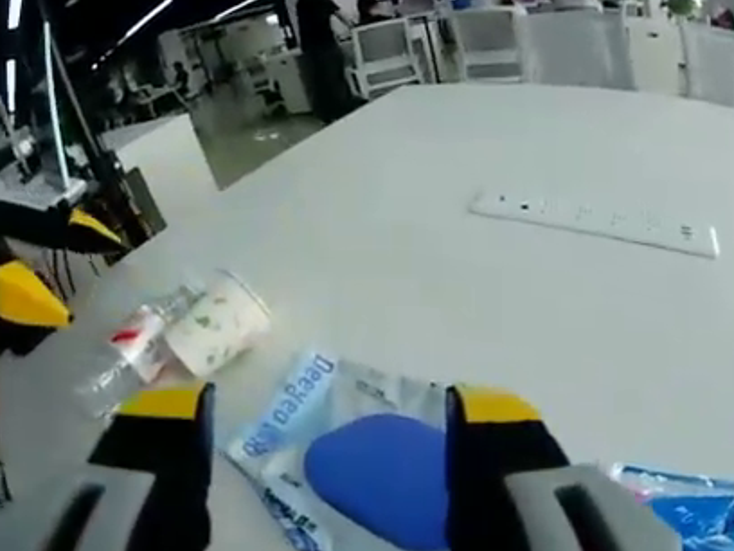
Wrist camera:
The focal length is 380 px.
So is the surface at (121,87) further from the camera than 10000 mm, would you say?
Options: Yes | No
No

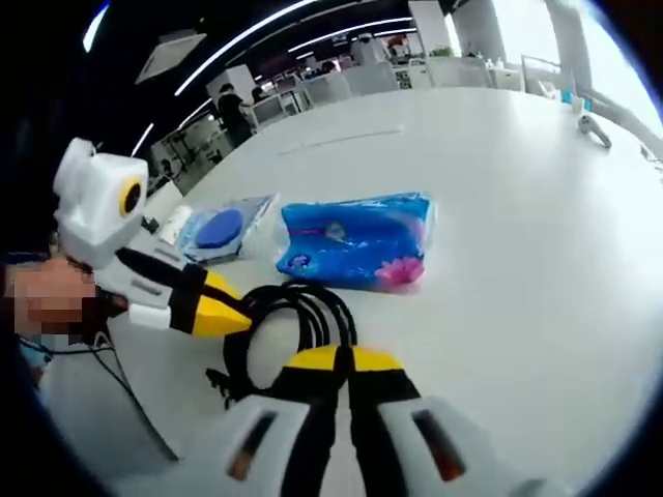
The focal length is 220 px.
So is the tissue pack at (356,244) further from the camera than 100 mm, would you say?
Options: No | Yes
Yes

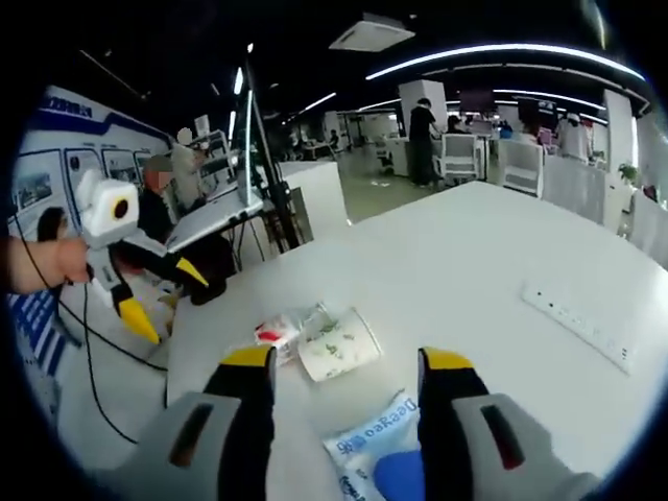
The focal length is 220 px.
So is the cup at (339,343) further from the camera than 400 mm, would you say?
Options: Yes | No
No

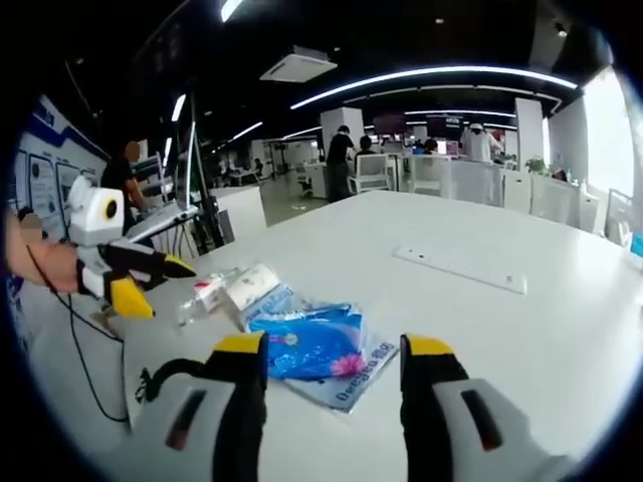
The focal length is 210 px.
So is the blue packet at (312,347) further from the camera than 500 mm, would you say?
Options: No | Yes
No

